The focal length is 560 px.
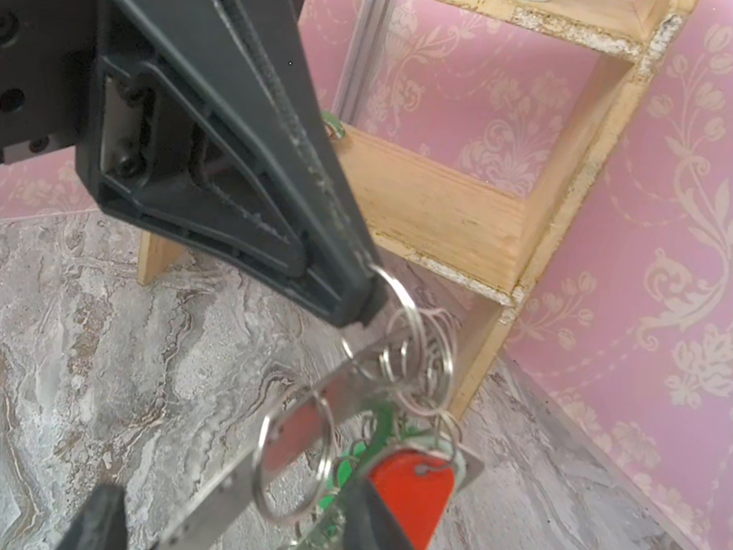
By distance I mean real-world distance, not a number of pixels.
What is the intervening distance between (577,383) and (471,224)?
0.290 meters

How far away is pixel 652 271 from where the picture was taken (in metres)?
0.709

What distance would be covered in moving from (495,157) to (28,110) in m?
0.762

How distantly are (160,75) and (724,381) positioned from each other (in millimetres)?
700

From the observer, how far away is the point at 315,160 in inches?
4.50

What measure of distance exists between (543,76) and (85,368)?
639mm

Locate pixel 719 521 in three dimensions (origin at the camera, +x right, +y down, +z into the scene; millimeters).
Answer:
(339, 224, 714)

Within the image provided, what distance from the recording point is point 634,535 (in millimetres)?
695

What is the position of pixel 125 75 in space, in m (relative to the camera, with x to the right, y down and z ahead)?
(-0.052, -0.040, 0.110)

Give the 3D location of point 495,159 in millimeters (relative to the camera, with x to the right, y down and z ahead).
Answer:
(168, -154, 830)

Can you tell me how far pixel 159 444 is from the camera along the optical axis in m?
0.550

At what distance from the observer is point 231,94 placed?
0.108 m

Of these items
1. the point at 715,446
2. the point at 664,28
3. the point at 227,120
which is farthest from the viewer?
the point at 715,446

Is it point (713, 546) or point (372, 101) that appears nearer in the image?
point (713, 546)

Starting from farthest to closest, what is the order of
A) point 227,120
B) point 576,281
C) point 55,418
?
point 576,281
point 55,418
point 227,120

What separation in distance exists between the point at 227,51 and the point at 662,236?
67.1 cm

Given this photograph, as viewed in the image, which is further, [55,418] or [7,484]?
[55,418]

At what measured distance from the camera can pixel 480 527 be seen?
0.628 metres

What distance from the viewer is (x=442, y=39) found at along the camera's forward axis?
0.856 metres

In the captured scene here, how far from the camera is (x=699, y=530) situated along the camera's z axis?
0.724m

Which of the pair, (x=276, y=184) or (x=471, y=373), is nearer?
(x=276, y=184)

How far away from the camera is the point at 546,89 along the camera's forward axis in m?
0.756

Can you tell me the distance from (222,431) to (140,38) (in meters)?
0.530
